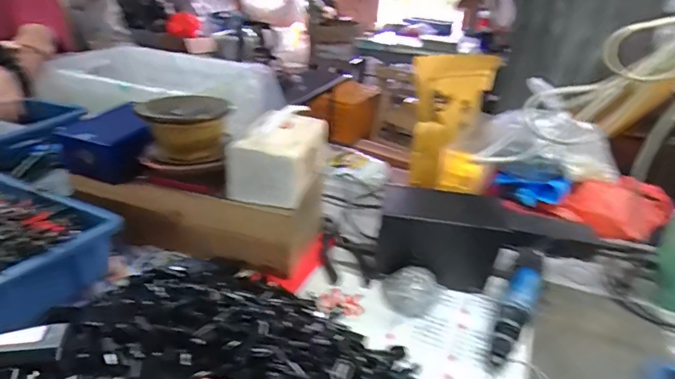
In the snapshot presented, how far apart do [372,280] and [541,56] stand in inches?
58.11

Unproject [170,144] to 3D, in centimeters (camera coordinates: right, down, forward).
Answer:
(-20.8, -5.6, 57.2)

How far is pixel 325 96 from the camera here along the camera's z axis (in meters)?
2.214

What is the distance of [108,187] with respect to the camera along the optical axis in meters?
0.616

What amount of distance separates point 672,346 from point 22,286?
72.6cm

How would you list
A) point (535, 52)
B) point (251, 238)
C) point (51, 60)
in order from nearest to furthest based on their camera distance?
point (251, 238) < point (51, 60) < point (535, 52)

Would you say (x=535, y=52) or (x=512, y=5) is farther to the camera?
(x=512, y=5)

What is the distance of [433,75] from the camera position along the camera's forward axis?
0.871 meters

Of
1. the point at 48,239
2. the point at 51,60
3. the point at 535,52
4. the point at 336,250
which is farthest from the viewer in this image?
the point at 535,52

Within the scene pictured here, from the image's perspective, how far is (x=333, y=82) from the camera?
6.663 ft

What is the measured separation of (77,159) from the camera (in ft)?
1.999

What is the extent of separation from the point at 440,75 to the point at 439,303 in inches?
19.13

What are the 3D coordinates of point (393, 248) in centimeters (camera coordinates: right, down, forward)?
(7.2, 7.6, 58.7)

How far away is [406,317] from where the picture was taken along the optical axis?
546 millimetres

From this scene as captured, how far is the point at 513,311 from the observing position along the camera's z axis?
0.512 m

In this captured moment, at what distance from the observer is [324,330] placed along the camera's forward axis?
1.617 feet

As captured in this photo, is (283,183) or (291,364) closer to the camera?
(291,364)

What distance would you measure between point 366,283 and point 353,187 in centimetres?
25.8

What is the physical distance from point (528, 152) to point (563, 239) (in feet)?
0.588

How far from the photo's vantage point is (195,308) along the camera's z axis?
18.32 inches

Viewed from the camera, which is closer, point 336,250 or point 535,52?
point 336,250

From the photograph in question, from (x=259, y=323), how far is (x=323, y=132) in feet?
0.878

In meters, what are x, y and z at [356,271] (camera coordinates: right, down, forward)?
(0.026, 0.113, 0.628)
